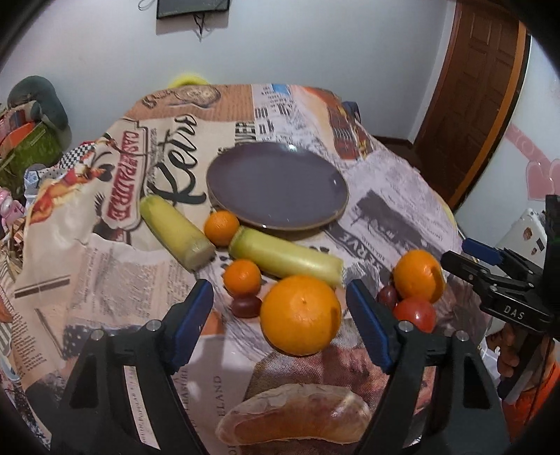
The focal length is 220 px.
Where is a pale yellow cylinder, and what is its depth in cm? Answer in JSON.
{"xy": [285, 261], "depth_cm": 19.1}
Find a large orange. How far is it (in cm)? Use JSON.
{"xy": [300, 314], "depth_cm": 14.0}
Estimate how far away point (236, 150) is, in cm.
32.0
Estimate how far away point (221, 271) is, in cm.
20.3
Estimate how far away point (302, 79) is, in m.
1.19
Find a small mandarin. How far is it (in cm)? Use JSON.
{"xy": [242, 277], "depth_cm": 17.7}
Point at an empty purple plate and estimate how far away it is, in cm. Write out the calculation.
Pixel: (277, 186)
Opposite edges: (208, 167), (346, 207)
Size in pixels = √((346 - 208)² + (207 - 167)²) = 144 px
Real size ≈ 19.0 cm
Depth = focal length · real size / size in pixels = 220 · 19.0 / 144 = 29.0 cm
